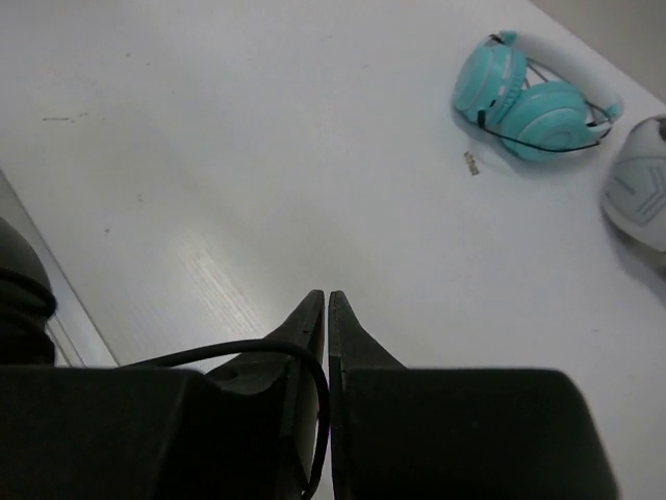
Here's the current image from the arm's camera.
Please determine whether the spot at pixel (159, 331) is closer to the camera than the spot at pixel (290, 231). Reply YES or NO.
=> YES
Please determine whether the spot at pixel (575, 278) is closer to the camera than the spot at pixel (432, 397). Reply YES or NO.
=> NO
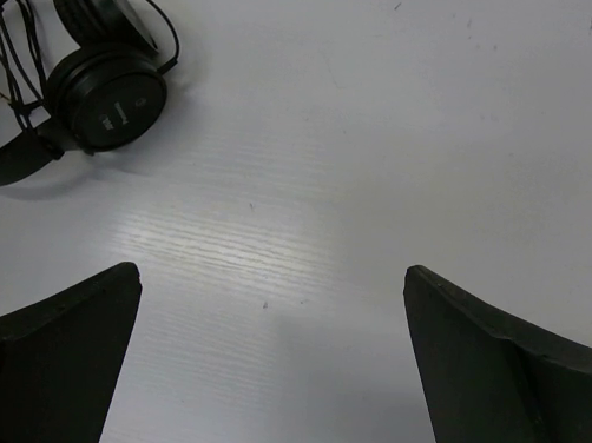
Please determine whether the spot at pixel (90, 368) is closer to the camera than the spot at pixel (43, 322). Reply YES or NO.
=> NO
